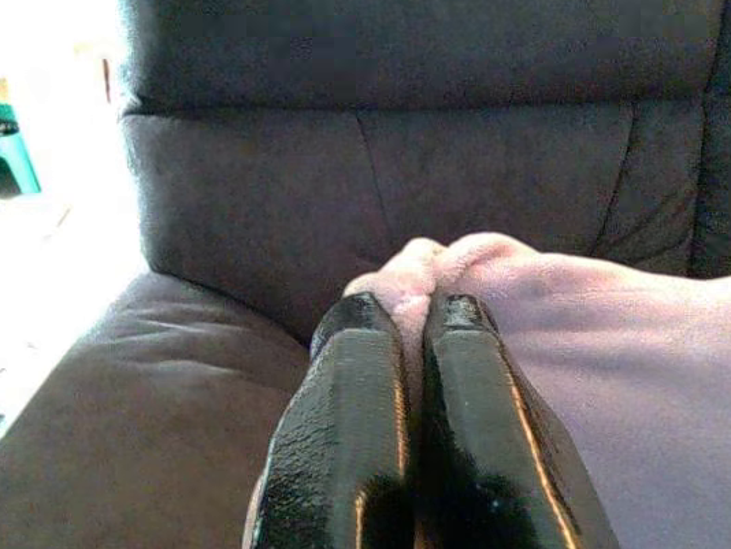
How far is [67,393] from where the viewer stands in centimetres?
45.2

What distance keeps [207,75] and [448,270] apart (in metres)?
0.520

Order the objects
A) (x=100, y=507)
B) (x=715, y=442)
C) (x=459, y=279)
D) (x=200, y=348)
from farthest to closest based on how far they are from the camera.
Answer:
(x=200, y=348), (x=100, y=507), (x=459, y=279), (x=715, y=442)

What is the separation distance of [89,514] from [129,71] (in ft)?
1.417

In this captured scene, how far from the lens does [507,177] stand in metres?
0.596

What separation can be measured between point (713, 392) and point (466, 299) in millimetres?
46

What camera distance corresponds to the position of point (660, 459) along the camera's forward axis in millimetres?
90

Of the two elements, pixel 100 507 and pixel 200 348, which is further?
pixel 200 348

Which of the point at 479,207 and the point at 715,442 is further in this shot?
the point at 479,207

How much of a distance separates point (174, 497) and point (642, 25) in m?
0.616

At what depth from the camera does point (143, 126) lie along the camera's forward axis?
23.00 inches

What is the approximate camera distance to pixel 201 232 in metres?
0.577

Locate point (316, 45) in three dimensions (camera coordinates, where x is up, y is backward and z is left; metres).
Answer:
(0.226, -0.544, 0.048)

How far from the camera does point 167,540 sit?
0.342 meters

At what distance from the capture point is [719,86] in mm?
632

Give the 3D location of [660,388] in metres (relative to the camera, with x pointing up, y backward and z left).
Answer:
(-0.020, -0.096, -0.051)

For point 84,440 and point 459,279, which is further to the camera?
point 84,440

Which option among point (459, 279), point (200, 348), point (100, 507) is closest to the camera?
point (459, 279)

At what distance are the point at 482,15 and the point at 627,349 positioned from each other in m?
0.524

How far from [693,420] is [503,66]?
541mm

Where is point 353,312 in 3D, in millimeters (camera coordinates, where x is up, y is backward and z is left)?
(-6, -87, 2)

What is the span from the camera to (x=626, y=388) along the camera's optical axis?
0.097m

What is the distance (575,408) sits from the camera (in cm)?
9.7
